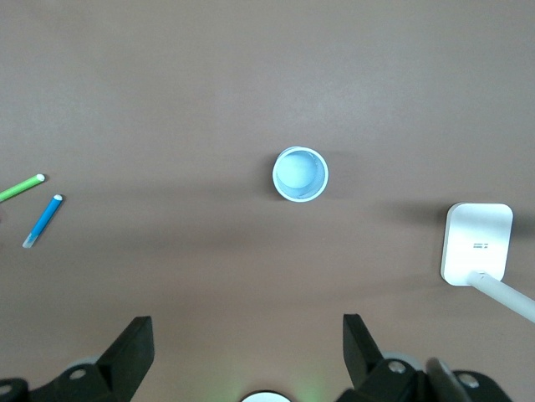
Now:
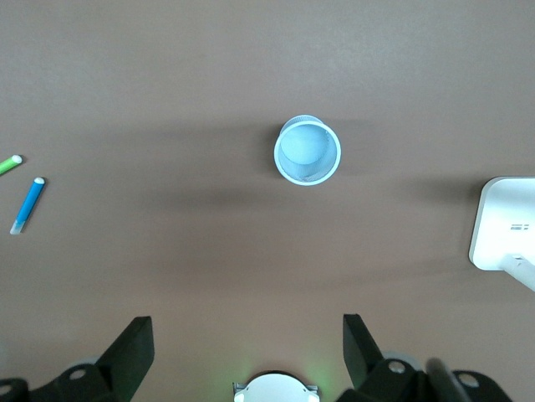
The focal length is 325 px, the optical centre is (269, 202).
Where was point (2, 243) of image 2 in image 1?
[13, 256]
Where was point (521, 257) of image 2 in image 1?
[484, 272]
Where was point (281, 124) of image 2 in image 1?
[278, 153]
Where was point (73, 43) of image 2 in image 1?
[105, 82]
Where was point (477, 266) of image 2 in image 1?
[448, 282]
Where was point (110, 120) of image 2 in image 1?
[129, 145]
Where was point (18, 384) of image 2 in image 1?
on the gripper
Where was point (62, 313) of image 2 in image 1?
[60, 329]
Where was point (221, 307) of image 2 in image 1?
[216, 322]
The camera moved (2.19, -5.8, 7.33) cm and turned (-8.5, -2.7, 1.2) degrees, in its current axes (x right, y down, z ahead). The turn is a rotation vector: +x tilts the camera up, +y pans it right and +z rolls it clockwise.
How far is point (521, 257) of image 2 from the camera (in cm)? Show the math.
In image 1: (484, 272)
Lens distortion: small
Corrected for the turn = (484, 272) rotated by (8.5, 2.7, -1.2) degrees = (503, 220)
Disparity in y = 220 - 257 = -37 px
Pixels from centre = 220 - 202 = 18 px
Depth = (focal length * move down - pixels from centre * move ahead) / disparity = (325 * (-5.8) - 18 * 7.33) / (-37) = (-1885 - 131.94) / (-37) = -2016.94 / (-37) = 54.5 cm
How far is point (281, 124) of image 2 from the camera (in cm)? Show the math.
In image 1: (278, 153)
Lens distortion: small
Corrected for the turn = (278, 153) rotated by (8.5, 2.7, -1.2) degrees = (292, 102)
Disparity in y = 102 - 124 = -22 px
Pixels from centre = 102 - 202 = -100 px
Depth = (focal length * move down - pixels from centre * move ahead) / disparity = (325 * (-5.8) - (-100) * 7.33) / (-22) = (-1885 - (-733)) / (-22) = -1152 / (-22) = 52.4 cm
